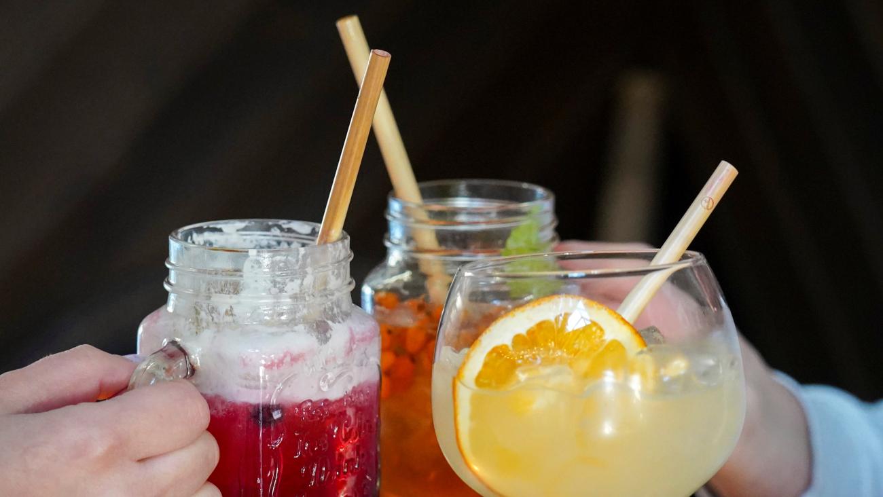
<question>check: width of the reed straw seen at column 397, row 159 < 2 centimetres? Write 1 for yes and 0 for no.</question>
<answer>1</answer>
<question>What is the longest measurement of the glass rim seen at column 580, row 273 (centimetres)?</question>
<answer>8.3</answer>
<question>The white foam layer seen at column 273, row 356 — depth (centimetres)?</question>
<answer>46.1</answer>
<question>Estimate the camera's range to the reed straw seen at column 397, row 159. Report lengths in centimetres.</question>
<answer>55.8</answer>
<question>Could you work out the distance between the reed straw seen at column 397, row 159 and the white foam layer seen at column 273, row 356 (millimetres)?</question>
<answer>127</answer>
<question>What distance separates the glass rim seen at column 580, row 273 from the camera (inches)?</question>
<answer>17.3</answer>
